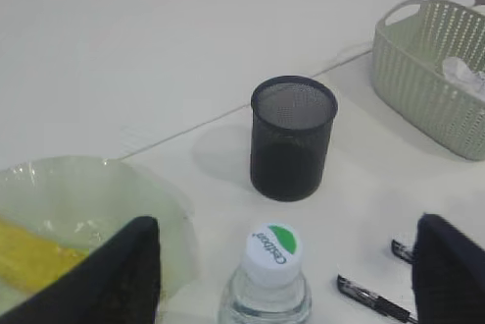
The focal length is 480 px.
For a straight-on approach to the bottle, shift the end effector 10mm to the left and 112mm down.
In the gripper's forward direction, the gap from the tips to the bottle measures 110mm.
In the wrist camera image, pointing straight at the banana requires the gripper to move down.
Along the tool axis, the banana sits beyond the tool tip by 221mm.
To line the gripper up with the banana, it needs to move 203mm to the left.
